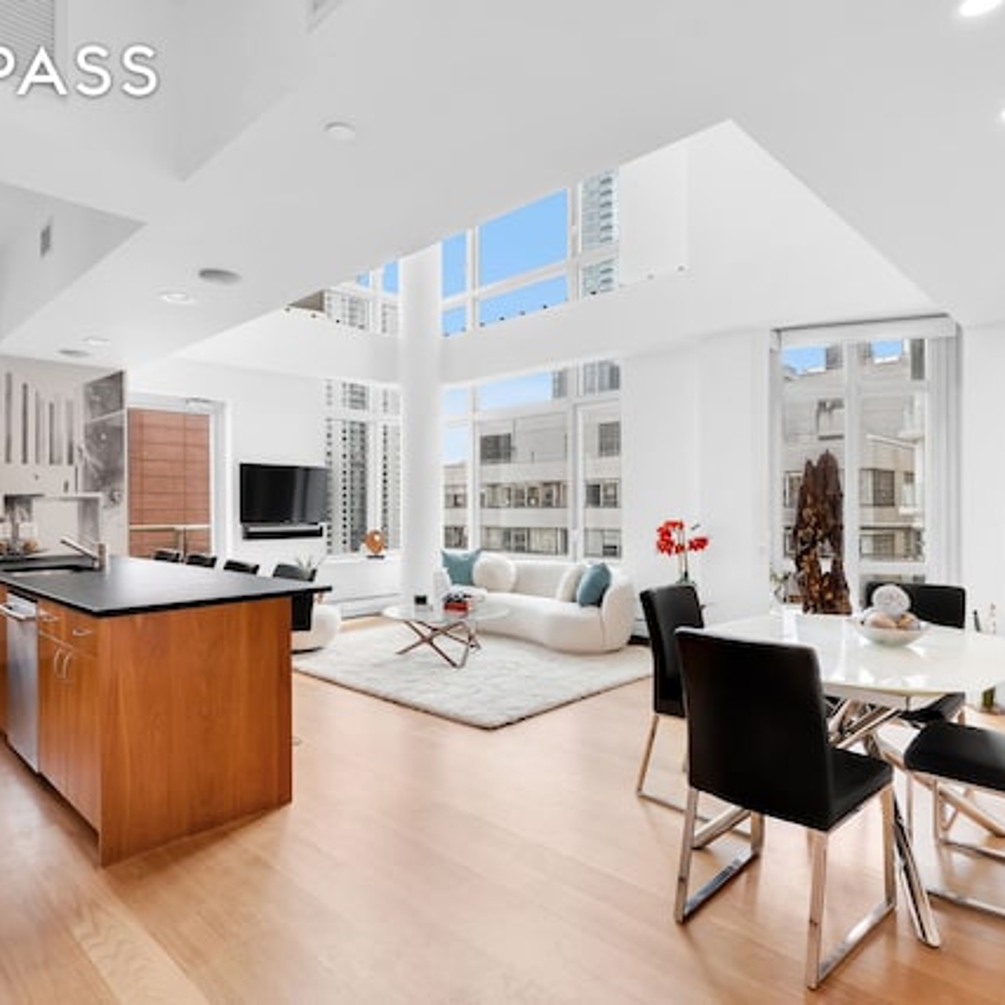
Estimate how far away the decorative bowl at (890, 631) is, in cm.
255.7
